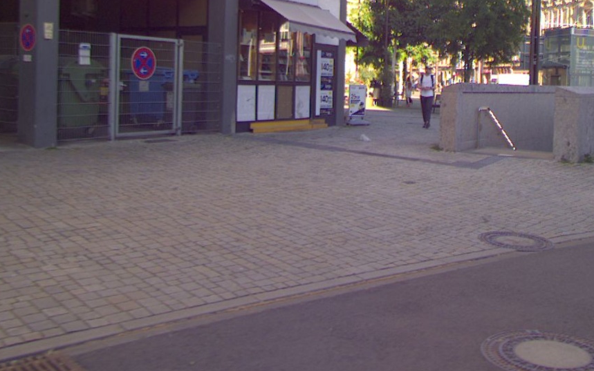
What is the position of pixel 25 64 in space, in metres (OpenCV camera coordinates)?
(-4.41, -1.93, 11.55)

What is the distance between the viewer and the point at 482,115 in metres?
14.6

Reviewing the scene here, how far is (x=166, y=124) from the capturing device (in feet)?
47.7

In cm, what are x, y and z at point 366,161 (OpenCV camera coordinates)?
(117, -40, 1150)

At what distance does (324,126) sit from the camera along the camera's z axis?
16728 millimetres

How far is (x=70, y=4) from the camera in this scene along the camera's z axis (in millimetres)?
18133

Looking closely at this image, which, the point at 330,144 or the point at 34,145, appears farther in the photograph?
the point at 330,144

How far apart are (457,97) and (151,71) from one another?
648 cm

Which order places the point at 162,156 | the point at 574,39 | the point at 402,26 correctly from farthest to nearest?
the point at 402,26, the point at 574,39, the point at 162,156

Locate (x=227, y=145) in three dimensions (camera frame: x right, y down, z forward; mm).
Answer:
(-1226, -706, 12448)

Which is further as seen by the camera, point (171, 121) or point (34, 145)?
point (171, 121)

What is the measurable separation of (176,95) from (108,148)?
303 centimetres

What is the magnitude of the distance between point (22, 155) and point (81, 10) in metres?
8.67

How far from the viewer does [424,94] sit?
1970 centimetres

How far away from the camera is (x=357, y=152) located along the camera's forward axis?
12493mm

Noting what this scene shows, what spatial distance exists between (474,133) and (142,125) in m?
7.04

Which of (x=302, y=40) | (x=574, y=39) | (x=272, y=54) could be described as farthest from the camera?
(x=574, y=39)

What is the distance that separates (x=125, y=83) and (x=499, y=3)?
705 inches

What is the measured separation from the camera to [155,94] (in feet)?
48.7

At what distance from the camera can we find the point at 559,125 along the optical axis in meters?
12.5

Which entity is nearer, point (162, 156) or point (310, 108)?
point (162, 156)

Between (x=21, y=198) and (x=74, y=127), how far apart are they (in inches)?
258

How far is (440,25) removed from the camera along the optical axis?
2852cm
